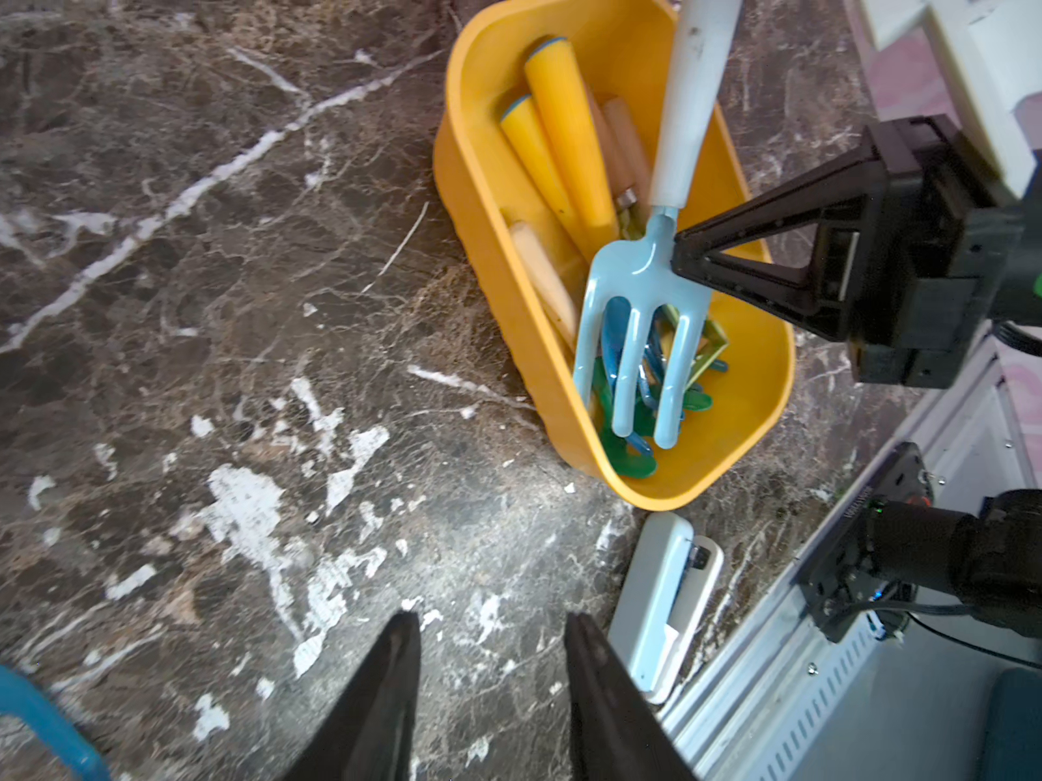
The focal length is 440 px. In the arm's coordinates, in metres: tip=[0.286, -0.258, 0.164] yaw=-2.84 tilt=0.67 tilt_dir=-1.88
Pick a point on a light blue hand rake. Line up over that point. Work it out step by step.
Light blue hand rake: at (637, 284)
Going straight down, the gripper lands at: (372, 509)
Offset right in the picture: about 0.127 m
Offset up in the picture: about 0.113 m
Picture right, in the arm's axes = (cos(yaw), sin(yaw)) = (cos(-2.84), sin(-2.84)) = (-0.955, -0.297)
Picture up, in the arm's axes = (-sin(yaw), cos(yaw)) = (0.297, -0.955)
Move = offset right * picture right + offset up * picture up = 0.127 * (-0.955, -0.297) + 0.113 * (0.297, -0.955) = (-0.088, -0.146) m
Goal = tip + move = (0.286, -0.258) + (-0.088, -0.146) = (0.198, -0.404) m
Distance to move = sqrt((-0.088)^2 + (-0.146)^2) = 0.170 m
Lined up before moving (within 0.02 m)? 0.170 >= 0.02, so no
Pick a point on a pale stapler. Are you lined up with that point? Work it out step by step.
Pale stapler: at (659, 608)
Going straight down, the gripper lands at: (372, 509)
Offset right in the picture: about 0.170 m
Offset up in the picture: about -0.066 m
Picture right, in the arm's axes = (cos(yaw), sin(yaw)) = (cos(-2.84), sin(-2.84)) = (-0.955, -0.297)
Picture up, in the arm's axes = (-sin(yaw), cos(yaw)) = (0.297, -0.955)
Move = offset right * picture right + offset up * picture up = 0.170 * (-0.955, -0.297) + (-0.066) * (0.297, -0.955) = (-0.182, 0.013) m
Goal = tip + move = (0.286, -0.258) + (-0.182, 0.013) = (0.104, -0.245) m
Distance to move = sqrt((-0.182)^2 + 0.013^2) = 0.182 m
Lined up (within 0.02 m)? 0.182 >= 0.02, so no
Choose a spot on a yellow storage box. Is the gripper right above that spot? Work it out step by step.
Yellow storage box: at (468, 176)
Going straight down, the gripper lands at: (372, 509)
Offset right in the picture: about 0.029 m
Offset up in the picture: about 0.147 m
Picture right, in the arm's axes = (cos(yaw), sin(yaw)) = (cos(-2.84), sin(-2.84)) = (-0.955, -0.297)
Picture up, in the arm's axes = (-sin(yaw), cos(yaw)) = (0.297, -0.955)
Move = offset right * picture right + offset up * picture up = 0.029 * (-0.955, -0.297) + 0.147 * (0.297, -0.955) = (0.016, -0.149) m
Goal = tip + move = (0.286, -0.258) + (0.016, -0.149) = (0.302, -0.407) m
Distance to move = sqrt(0.016^2 + (-0.149)^2) = 0.150 m
Lined up (within 0.02 m)? 0.150 >= 0.02, so no
